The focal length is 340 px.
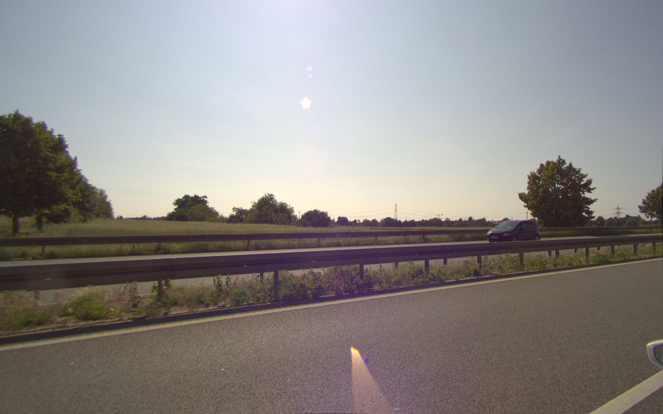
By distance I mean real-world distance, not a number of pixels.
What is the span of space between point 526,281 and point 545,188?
1410 inches

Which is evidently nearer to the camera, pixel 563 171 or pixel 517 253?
pixel 517 253

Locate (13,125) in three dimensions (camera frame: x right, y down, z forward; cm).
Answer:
(-1960, -496, 2082)

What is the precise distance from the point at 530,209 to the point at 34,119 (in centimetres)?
4454

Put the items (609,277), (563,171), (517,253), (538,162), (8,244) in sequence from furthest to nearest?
1. (538,162)
2. (563,171)
3. (8,244)
4. (517,253)
5. (609,277)

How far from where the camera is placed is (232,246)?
16.4 meters

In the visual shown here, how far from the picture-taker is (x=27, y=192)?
828 inches

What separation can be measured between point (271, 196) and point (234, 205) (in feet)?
43.2

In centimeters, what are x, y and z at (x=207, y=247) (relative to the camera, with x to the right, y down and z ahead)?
(-588, 169, 1572)

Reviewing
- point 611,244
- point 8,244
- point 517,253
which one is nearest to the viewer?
point 517,253

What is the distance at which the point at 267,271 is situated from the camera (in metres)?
7.46

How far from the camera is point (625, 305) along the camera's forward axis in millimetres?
5582

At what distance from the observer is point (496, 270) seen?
8935 mm

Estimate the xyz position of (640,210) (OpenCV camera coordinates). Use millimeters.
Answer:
(49213, 232, 54611)

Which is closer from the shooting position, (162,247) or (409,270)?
(409,270)

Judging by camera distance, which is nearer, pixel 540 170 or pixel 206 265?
pixel 206 265

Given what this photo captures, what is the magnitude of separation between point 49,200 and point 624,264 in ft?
95.9

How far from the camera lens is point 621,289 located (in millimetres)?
6788

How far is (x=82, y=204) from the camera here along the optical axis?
160 feet

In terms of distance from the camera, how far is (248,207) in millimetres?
65633

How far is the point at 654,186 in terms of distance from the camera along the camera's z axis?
5373 cm

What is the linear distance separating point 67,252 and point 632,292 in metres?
17.4

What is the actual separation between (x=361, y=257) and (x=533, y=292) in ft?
10.9
